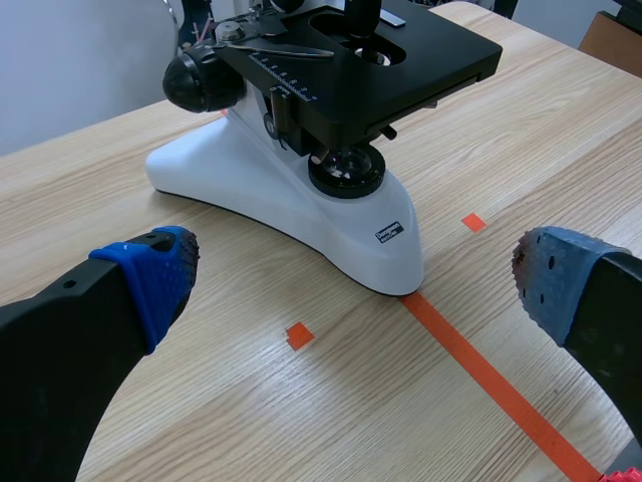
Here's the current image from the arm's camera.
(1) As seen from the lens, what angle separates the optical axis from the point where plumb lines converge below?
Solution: 39°
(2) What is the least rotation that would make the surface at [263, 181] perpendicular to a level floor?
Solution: 61°
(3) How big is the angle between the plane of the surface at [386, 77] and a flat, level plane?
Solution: 3°
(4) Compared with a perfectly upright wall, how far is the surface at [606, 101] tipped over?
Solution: 90°
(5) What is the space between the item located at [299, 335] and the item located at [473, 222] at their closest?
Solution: 199 millimeters
